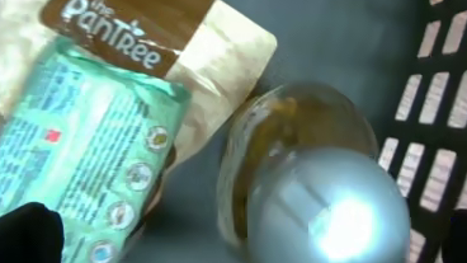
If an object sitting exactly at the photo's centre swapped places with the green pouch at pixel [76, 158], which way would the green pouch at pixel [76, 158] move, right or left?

right

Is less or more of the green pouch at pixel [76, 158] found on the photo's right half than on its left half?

less

